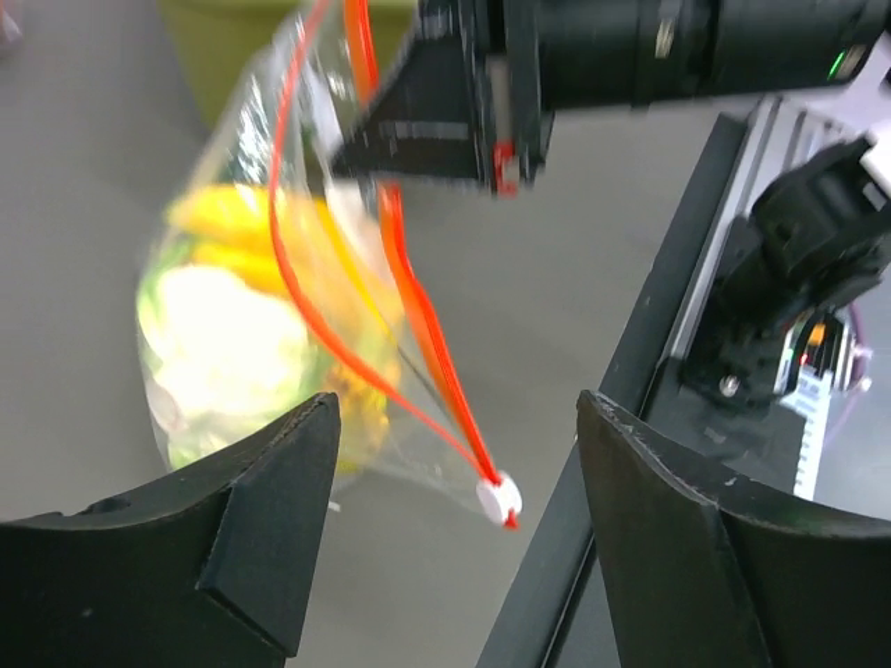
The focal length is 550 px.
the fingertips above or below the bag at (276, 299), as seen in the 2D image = Below.
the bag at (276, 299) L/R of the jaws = Left.
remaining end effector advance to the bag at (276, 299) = 120 millimeters.
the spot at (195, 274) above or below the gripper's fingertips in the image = Above.
